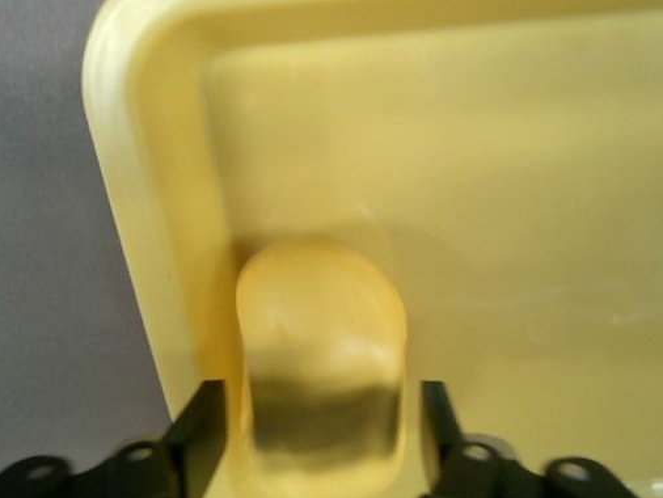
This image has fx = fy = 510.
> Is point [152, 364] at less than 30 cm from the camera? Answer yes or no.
yes
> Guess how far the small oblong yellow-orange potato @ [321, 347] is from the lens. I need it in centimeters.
about 14.7 cm
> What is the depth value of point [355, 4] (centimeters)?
about 14.0 cm
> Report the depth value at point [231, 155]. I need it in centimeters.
about 17.3 cm
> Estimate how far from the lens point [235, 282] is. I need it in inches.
about 7.5 in
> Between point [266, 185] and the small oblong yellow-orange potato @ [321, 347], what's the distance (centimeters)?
about 6.1 cm
